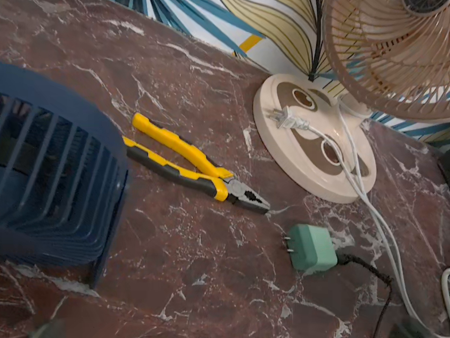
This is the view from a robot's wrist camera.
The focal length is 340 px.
Prompt: What gripper opening do I need for the green plug block located at (310,243) (metres)?
Response: 0.049

